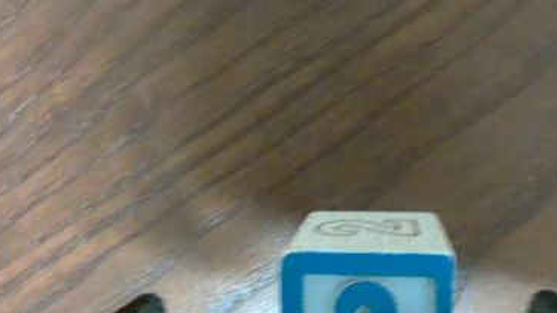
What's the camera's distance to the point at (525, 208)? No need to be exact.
0.11 meters.
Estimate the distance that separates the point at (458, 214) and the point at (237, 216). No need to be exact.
0.05 meters.
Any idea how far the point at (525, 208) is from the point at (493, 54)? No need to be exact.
0.04 meters.
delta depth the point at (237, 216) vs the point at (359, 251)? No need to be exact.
0.04 meters.
